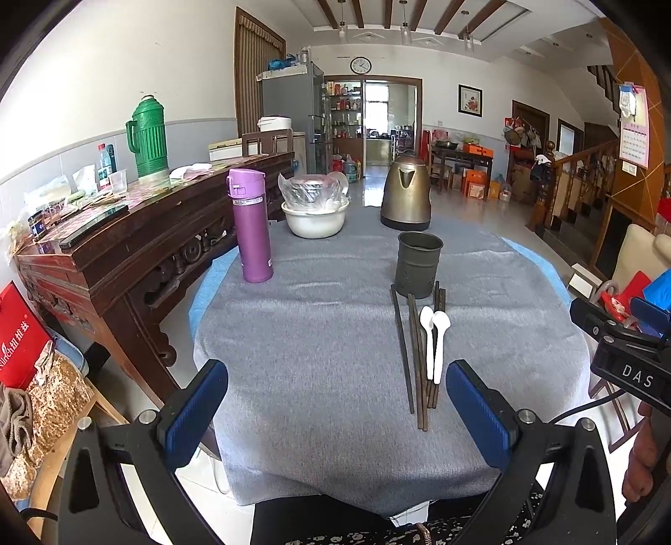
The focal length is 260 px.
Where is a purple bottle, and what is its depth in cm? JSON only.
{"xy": [245, 184], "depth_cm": 39.0}
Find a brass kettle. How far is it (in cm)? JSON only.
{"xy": [406, 203], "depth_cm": 67.1}
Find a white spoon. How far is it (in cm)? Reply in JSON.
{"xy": [427, 315], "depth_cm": 39.0}
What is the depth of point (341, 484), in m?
0.205
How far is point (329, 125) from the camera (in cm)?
353.5
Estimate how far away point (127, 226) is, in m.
0.311
